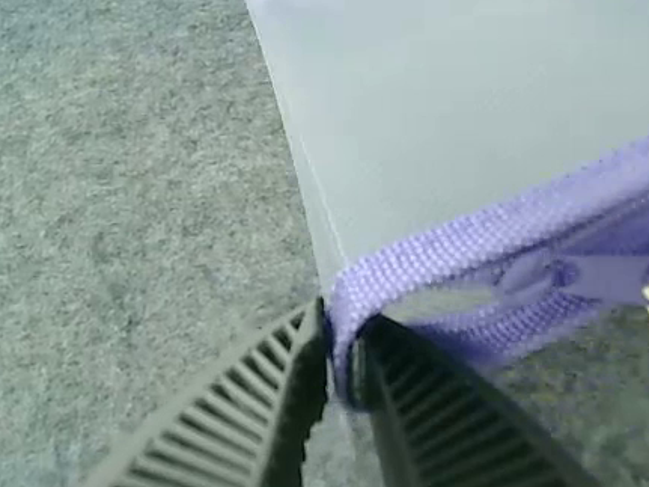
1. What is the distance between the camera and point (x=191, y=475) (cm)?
Approximately 8.7 cm.
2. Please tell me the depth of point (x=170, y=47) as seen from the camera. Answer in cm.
Approximately 29.5 cm.
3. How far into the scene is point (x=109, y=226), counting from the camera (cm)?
Approximately 25.4 cm.
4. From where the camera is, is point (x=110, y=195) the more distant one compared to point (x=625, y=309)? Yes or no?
Yes.
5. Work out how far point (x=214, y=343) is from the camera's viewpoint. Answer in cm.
Approximately 22.1 cm.
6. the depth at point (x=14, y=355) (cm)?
Approximately 23.7 cm.
